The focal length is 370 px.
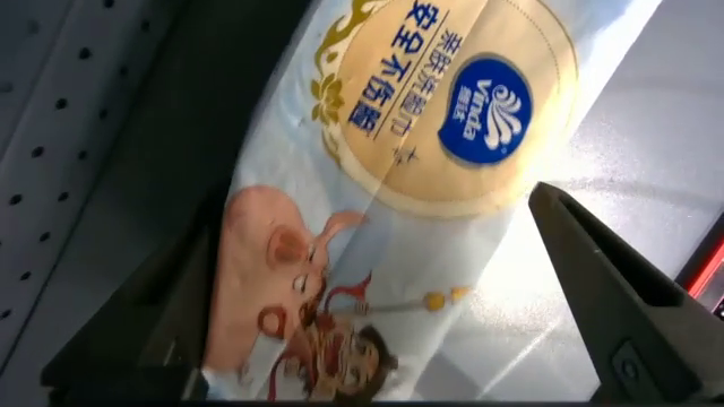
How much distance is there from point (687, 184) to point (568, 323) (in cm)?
8.7

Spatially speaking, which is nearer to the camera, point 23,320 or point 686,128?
point 686,128

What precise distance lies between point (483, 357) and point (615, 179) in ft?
0.364

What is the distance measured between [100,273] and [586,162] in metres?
0.277

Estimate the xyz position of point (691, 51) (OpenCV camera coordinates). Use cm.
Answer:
(15.3, -7.3, 17.1)

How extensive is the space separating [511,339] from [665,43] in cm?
16.0

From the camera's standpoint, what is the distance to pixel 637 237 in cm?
18.1

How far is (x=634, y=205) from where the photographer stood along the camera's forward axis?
179 millimetres

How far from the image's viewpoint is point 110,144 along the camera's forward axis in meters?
0.206

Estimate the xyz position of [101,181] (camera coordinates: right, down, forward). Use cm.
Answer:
(-15.0, -1.6, 21.5)

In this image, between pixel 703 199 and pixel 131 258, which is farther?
pixel 131 258

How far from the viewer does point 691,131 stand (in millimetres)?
173

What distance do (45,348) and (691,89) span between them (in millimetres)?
382

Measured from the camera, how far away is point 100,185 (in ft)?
0.707

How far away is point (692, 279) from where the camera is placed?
7.21 inches

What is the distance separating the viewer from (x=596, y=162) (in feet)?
0.592

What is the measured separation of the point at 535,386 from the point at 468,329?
0.146 feet

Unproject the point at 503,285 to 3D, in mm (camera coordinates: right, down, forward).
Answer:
(73, 39, 190)

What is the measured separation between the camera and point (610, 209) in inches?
7.13

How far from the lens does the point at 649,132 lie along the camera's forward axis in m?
0.176
